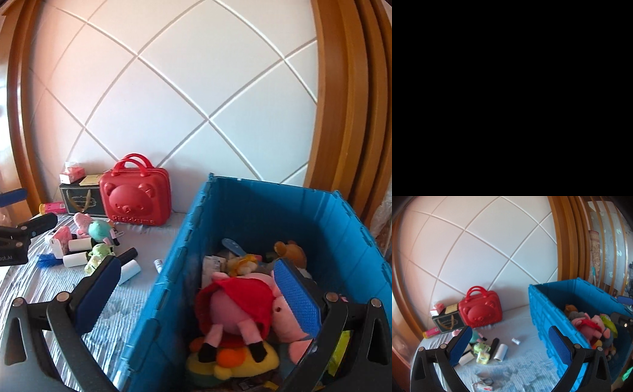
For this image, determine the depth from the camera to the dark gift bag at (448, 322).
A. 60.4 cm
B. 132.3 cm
A
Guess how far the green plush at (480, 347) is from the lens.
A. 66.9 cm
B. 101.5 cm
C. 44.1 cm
C
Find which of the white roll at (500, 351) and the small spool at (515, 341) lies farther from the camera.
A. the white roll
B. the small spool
B
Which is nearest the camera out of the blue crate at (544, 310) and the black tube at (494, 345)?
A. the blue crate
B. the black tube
A
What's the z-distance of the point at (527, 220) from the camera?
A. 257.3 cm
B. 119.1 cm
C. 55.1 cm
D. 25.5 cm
C
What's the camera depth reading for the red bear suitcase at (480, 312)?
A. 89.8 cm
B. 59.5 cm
B
